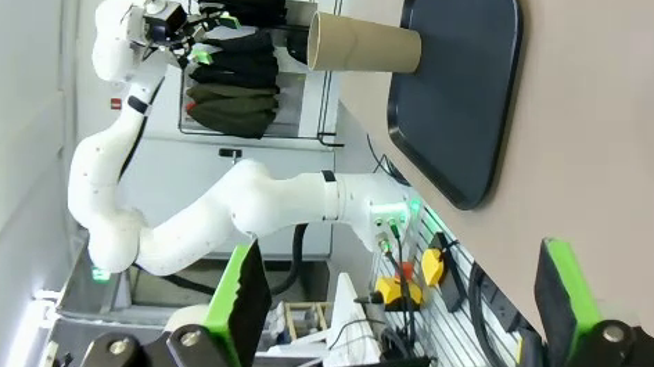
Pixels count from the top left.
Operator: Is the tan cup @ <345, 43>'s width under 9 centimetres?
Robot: yes
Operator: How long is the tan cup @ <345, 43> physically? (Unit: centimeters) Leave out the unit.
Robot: 16.8
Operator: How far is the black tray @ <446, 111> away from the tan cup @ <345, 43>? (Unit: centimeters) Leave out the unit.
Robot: 16.8
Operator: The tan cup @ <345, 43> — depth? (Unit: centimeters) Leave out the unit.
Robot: 68.3
